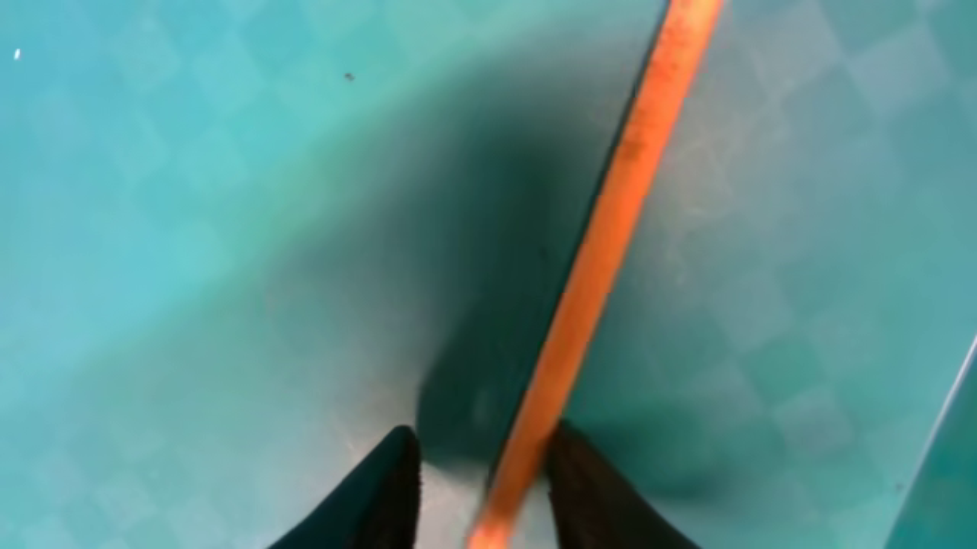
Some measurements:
Prompt: What's the left-right and up-down distance between where the gripper is pointing and the wooden stick at pixel (568, 334), in millimetres?
Response: 16mm to the right; 21mm up

